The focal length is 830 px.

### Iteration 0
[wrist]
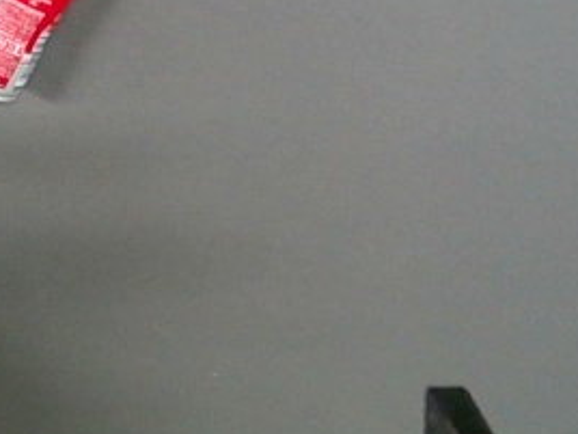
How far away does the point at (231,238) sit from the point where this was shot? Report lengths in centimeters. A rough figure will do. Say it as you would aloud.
Fifty-seven centimetres

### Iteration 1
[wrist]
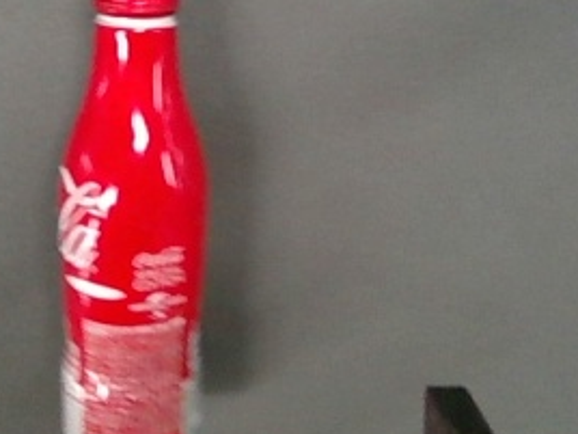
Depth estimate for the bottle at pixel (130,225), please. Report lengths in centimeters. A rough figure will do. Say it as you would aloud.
Twenty-seven centimetres
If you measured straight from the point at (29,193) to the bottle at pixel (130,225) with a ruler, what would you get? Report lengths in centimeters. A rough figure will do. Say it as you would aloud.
Seven centimetres

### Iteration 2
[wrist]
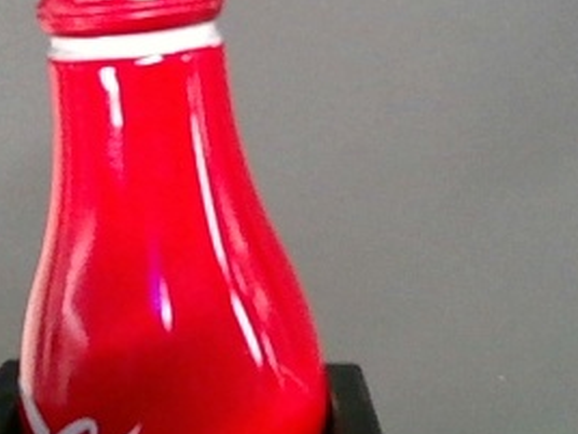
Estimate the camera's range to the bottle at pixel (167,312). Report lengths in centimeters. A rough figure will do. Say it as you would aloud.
Eleven centimetres
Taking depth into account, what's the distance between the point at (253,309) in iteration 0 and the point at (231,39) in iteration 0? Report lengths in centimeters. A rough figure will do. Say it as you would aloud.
Nineteen centimetres
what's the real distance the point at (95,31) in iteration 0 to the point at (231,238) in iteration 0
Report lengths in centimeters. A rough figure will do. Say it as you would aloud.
Seventeen centimetres

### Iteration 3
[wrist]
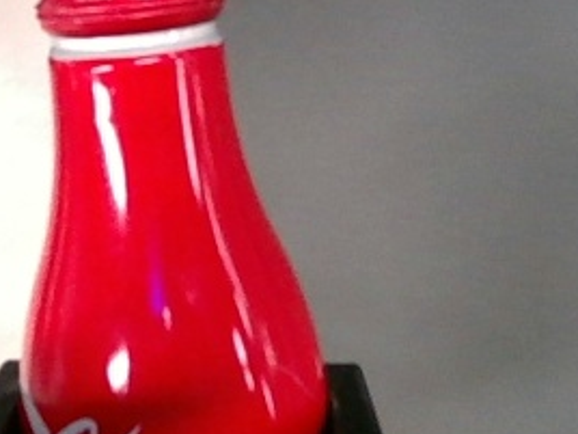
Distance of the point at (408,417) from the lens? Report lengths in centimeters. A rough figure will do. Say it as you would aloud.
Thirty-seven centimetres
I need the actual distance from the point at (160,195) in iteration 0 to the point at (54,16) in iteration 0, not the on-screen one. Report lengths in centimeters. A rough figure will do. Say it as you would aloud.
Fourteen centimetres
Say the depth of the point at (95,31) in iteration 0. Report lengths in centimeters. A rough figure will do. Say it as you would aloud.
Fifty-two centimetres
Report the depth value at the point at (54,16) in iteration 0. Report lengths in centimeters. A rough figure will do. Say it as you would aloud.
Forty-eight centimetres
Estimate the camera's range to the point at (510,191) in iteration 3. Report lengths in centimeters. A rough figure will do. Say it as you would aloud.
Thirty-five centimetres
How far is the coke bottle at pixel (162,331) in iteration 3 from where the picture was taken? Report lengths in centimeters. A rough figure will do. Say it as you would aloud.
Eleven centimetres
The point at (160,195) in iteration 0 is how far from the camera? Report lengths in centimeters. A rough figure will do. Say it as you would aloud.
Fifty-six centimetres
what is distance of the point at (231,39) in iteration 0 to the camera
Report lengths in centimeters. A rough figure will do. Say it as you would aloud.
Fifty-three centimetres
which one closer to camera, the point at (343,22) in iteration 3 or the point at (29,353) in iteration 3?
The point at (29,353) in iteration 3
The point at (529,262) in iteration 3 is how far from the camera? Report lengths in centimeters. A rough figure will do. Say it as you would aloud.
Thirty-six centimetres
